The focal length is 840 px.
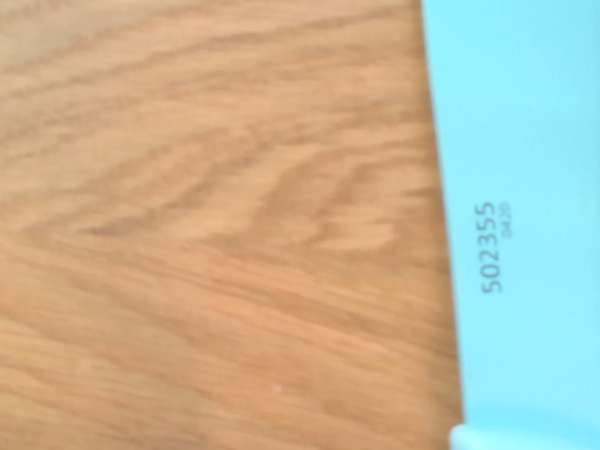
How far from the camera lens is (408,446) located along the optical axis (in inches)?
5.67

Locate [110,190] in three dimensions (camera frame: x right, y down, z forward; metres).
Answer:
(-0.031, -0.006, 0.138)

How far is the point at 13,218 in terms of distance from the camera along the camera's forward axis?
0.449ft

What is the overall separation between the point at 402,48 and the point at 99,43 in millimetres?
50

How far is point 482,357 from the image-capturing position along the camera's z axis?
13.8cm

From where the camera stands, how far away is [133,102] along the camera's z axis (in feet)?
0.453

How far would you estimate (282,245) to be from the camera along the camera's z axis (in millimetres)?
141

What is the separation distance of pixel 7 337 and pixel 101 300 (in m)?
0.016

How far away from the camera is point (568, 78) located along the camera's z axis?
0.140m

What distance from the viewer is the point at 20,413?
0.138 meters

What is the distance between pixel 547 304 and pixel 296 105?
2.02 inches

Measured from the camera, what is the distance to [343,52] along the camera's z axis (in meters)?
0.141

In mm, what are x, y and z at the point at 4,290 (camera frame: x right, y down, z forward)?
(-48, 11, 137)

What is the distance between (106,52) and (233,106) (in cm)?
2.3

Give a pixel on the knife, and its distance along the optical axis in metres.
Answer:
[542, 185], 0.139 metres
